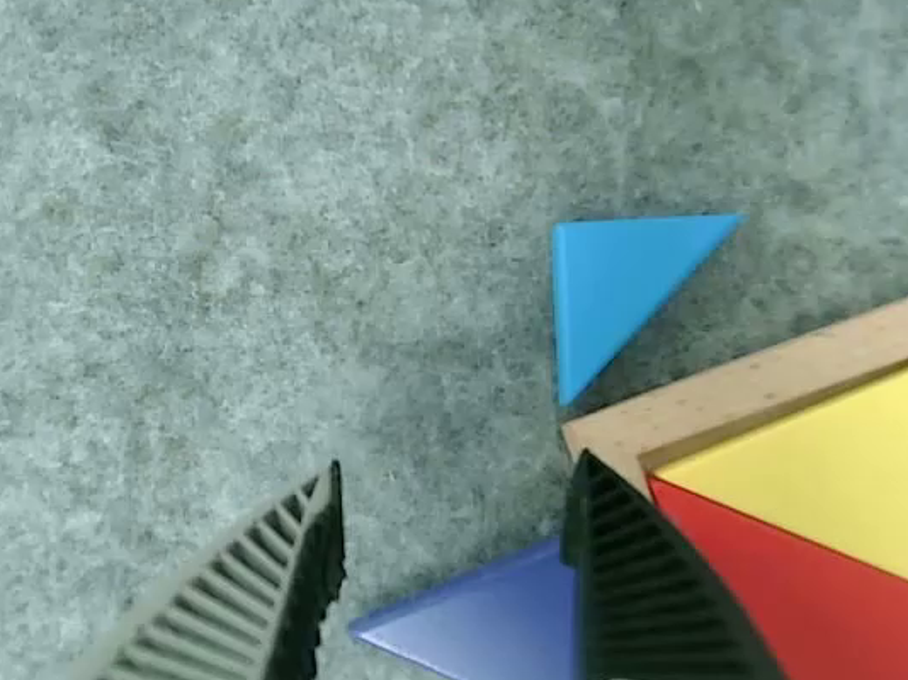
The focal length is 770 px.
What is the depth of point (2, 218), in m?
0.168
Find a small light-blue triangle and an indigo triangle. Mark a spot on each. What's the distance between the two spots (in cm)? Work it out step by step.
Small light-blue triangle: pixel (618, 281), depth ≈ 14.3 cm
Indigo triangle: pixel (483, 633), depth ≈ 14.5 cm
Offset across the image ≈ 7.1 cm
Depth offset = 14.5 - 14.3 = 0.2 cm
Total distance = √(offset across the image² + depth offset²) = √(7.1² + 0.2²) = 7.1 cm
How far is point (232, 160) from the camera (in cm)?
16.4
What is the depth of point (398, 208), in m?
0.160
